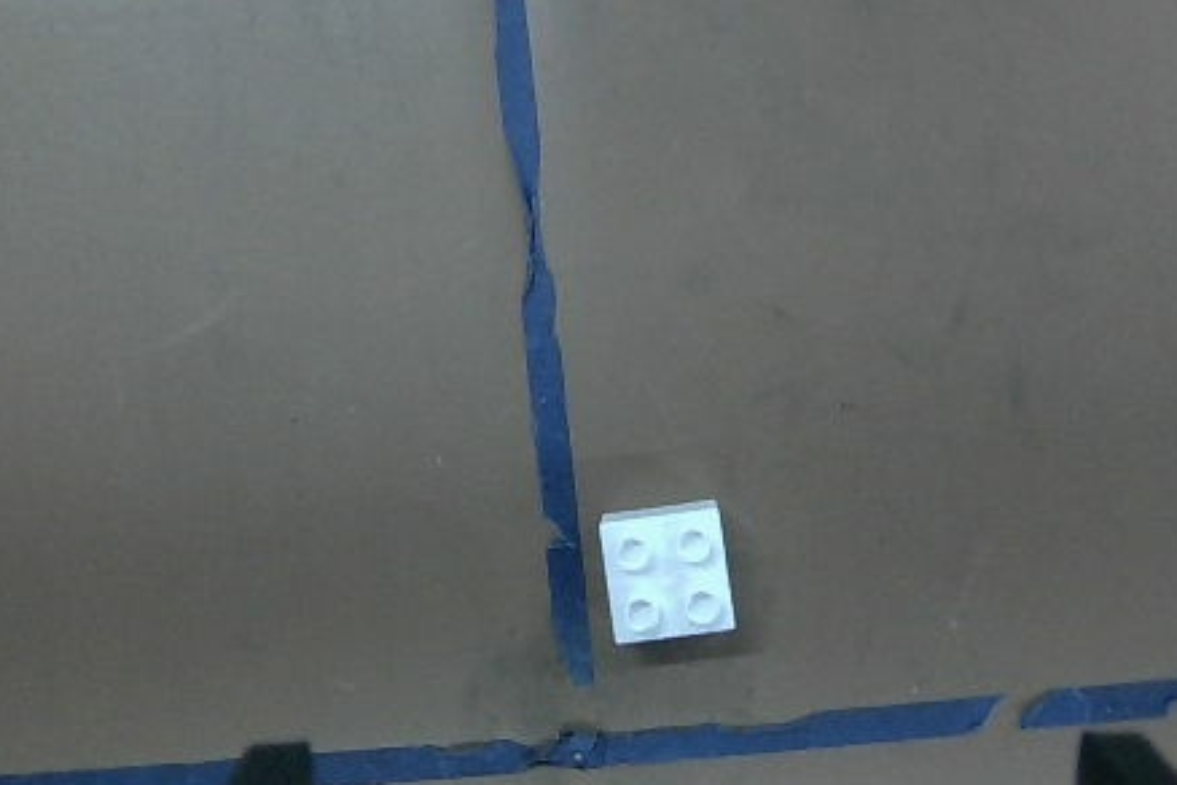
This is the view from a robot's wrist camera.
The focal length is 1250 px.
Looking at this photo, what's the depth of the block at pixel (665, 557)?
Estimated at 12.7 in.

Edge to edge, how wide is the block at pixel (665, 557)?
Probably around 1.2 in.

